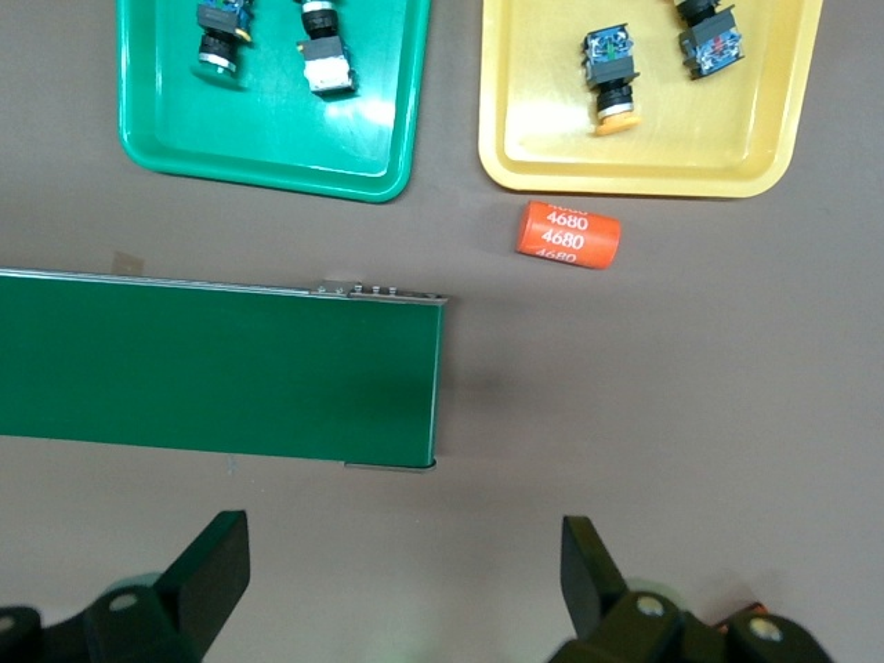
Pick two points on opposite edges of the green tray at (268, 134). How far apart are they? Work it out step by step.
Physical span ≈ 25.4 cm
Opposite edges: (119, 101), (417, 101)
Span in the image = 417 - 119 = 298 px
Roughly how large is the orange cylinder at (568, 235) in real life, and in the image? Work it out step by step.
Physical span ≈ 8.6 cm
Opposite edges: (520, 225), (618, 246)
Span in the image = √((618 - 520)² + (246 - 225)²) = 100 px
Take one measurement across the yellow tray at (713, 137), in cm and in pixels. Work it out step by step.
Physical span ≈ 26.6 cm
Opposite edges: (481, 98), (803, 98)
Span in the image = 803 - 481 = 322 px
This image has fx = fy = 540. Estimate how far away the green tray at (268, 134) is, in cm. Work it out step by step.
Depth = focal length × physical span / span in the image = 540 × 25.4 / 298 = 46.0 cm
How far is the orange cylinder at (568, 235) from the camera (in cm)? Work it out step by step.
Depth = focal length × physical span / span in the image = 540 × 8.6 / 100 = 46.4 cm
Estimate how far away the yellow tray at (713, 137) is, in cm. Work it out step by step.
Depth = focal length × physical span / span in the image = 540 × 26.6 / 322 = 44.6 cm
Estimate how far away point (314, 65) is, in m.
0.437
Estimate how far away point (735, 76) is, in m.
0.458
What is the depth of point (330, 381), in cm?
46.3
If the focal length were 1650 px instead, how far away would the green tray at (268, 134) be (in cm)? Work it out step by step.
Depth = focal length × physical span / span in the image = 1650 × 25.4 / 298 = 140.6 cm
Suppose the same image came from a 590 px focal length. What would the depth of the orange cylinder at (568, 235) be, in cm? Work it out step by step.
Depth = focal length × physical span / span in the image = 590 × 8.6 / 100 = 50.7 cm
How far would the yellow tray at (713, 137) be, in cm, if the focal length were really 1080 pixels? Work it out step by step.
Depth = focal length × physical span / span in the image = 1080 × 26.6 / 322 = 89.2 cm
